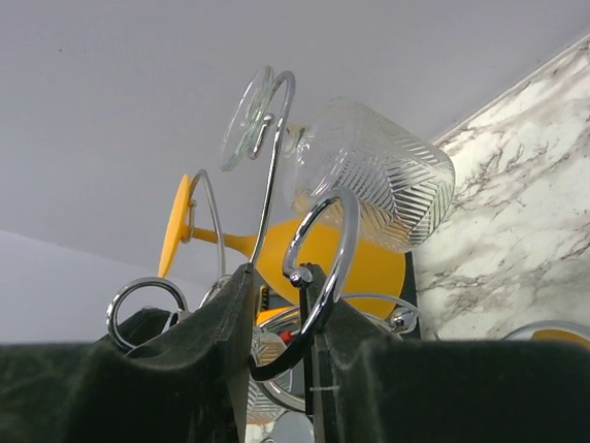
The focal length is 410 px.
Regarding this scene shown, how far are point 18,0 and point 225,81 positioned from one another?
0.254 m

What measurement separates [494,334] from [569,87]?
0.931 feet

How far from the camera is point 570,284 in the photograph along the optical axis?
36.6 centimetres

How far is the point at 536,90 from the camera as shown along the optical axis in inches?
18.67

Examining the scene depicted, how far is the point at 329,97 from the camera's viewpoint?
0.558m

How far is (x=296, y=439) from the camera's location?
59.2 cm

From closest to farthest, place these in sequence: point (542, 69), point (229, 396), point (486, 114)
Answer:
point (229, 396) < point (542, 69) < point (486, 114)

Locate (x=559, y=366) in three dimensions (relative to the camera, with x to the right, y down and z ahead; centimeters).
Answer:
(2.2, 1.2, 3.2)

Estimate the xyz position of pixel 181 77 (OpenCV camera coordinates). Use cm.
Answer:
(-15.6, -19.6, 55.1)

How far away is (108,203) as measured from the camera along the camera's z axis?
819 millimetres

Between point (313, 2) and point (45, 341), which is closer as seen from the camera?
point (313, 2)

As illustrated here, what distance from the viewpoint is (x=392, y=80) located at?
52.5 centimetres

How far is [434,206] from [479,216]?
1.016ft

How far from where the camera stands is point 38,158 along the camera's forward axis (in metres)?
0.715

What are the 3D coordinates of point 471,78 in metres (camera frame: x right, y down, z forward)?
(0.227, -0.183, 0.512)

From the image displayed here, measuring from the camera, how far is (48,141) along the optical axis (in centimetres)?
67.7

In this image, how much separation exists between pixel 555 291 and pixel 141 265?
0.930 meters

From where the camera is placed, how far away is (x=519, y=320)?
1.297 ft

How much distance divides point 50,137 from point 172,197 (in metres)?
0.226

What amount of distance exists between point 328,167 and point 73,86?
536 mm

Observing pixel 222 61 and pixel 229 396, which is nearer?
pixel 229 396

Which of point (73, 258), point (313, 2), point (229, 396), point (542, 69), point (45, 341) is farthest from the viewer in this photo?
point (73, 258)

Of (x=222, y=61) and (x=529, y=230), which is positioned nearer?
(x=529, y=230)
